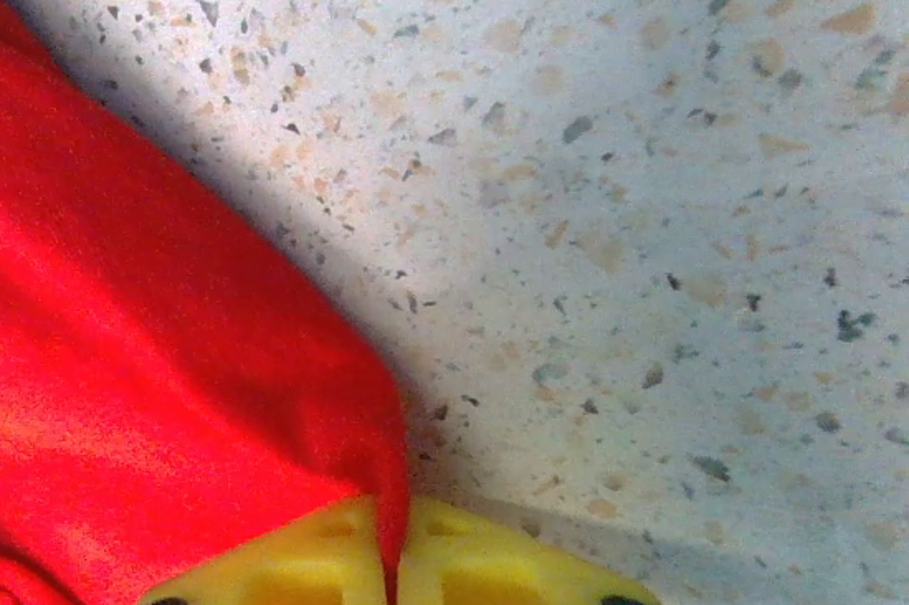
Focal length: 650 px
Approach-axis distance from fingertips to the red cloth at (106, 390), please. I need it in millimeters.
21 mm.

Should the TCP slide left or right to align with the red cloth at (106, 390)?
Left.

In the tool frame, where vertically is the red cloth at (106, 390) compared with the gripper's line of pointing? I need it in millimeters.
Up: 9 mm.

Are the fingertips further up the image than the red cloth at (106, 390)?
No.

